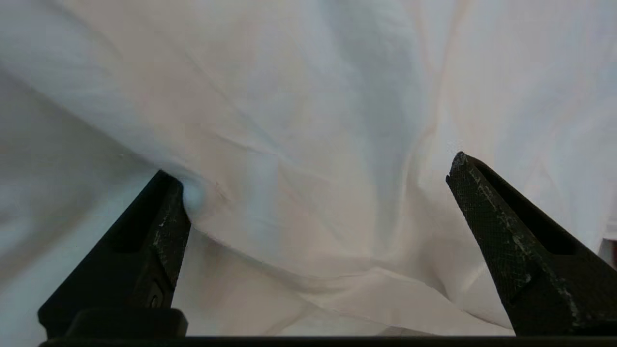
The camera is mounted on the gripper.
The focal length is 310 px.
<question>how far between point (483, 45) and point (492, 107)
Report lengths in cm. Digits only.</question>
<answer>4.1</answer>
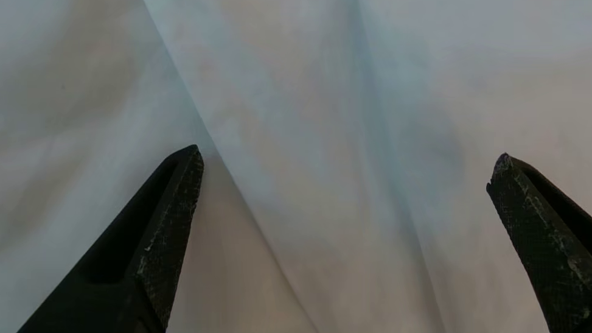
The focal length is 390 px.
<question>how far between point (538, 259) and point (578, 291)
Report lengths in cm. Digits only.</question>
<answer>1.8</answer>
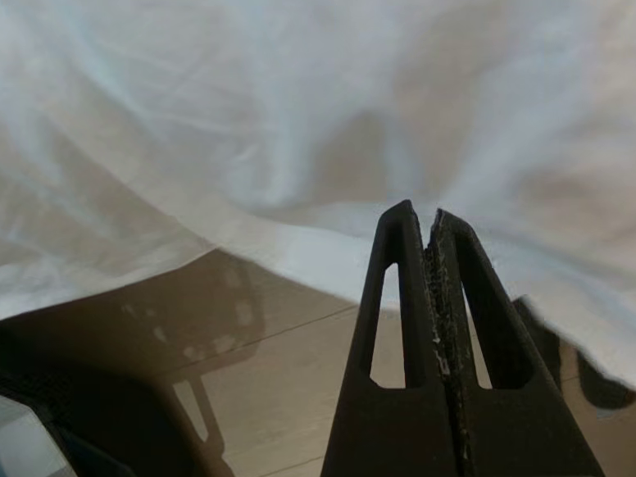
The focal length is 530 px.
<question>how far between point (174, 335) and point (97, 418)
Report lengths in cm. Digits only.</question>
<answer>19.0</answer>
